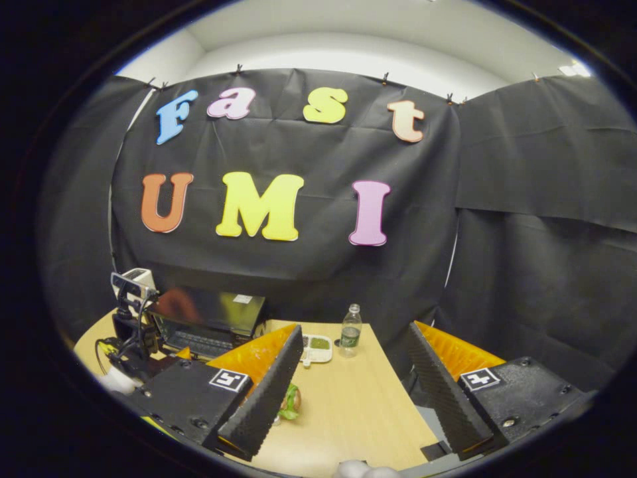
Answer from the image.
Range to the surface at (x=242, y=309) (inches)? 21 inches
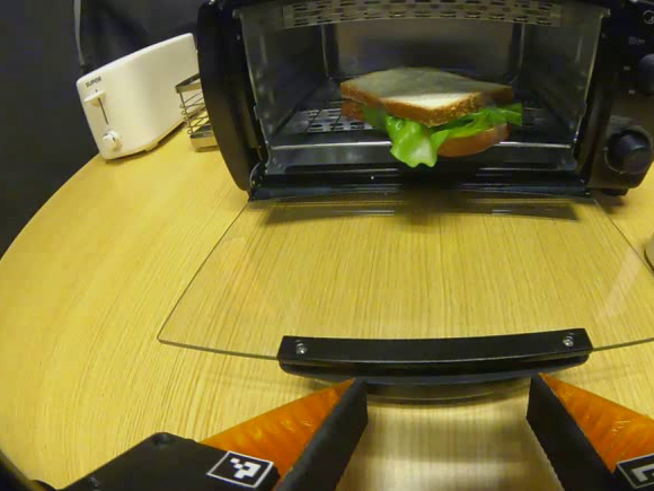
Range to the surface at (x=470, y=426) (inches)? 5 inches
